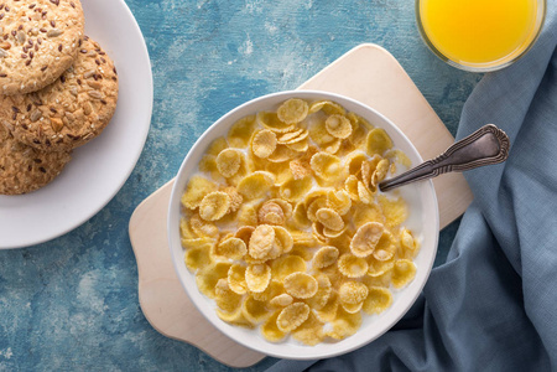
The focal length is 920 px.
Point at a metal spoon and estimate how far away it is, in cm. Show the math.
Location: (459, 156)
Opposite edges: (379, 187), (508, 138)
Size in pixels = sqrt((508 - 379)^2 + (187 - 138)^2) = 138 px
True size: about 7.8 cm
Distance from the camera = focal length * true size / size in pixels = 920 * 7.8 / 138 = 52.0 cm
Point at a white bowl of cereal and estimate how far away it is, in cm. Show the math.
Location: (302, 225)
Opposite edges: (220, 118), (384, 331)
Size in pixels = sqrt((384 - 220)^2 + (331 - 118)^2) = 269 px
True size: about 16.4 cm
Distance from the camera = focal length * true size / size in pixels = 920 * 16.4 / 269 = 56.1 cm
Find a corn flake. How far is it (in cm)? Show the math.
Location: (272, 122)
Opposite edges: (256, 115), (291, 129)
Size in pixels = sqrt((291 - 256)^2 + (129 - 115)^2) = 38 px
True size: about 2.3 cm
Distance from the camera = focal length * true size / size in pixels = 920 * 2.3 / 38 = 55.7 cm
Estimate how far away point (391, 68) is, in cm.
58.8
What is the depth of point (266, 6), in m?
0.60
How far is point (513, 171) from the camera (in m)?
0.58
